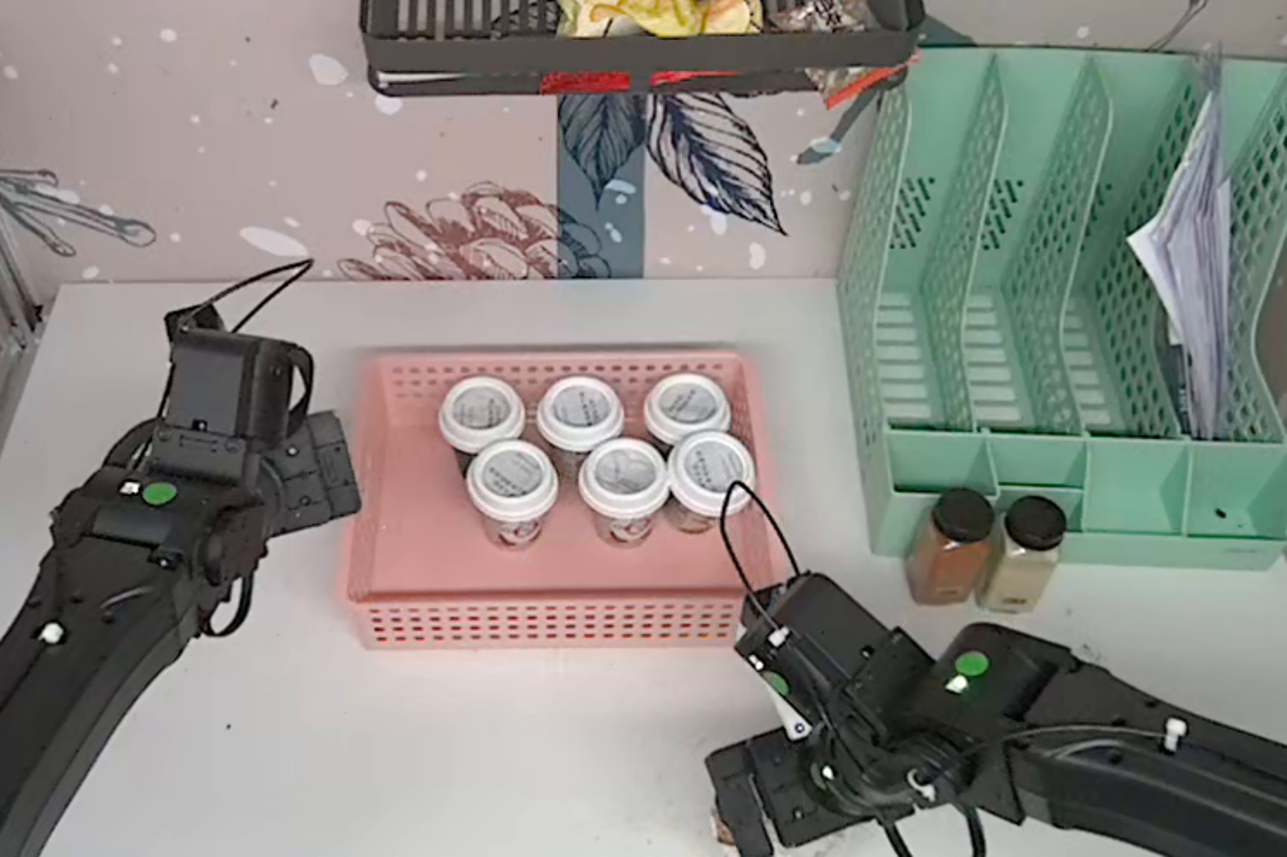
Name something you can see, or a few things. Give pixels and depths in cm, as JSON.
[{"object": "orange spice bottle", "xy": [954, 562], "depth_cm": 95.9}, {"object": "green plastic file organizer", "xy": [1006, 336], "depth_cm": 119.8}, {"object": "papers in organizer", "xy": [1185, 239], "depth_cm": 90.8}, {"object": "beige spice bottle", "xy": [1018, 571], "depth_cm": 96.4}]
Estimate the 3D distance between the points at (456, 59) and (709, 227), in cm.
38.8
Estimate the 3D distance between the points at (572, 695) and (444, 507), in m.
0.203
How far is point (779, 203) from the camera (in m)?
1.222
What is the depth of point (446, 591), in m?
1.031
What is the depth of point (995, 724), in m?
0.568
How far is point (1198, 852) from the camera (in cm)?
64.0
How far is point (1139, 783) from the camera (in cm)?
52.6
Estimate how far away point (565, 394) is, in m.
1.064
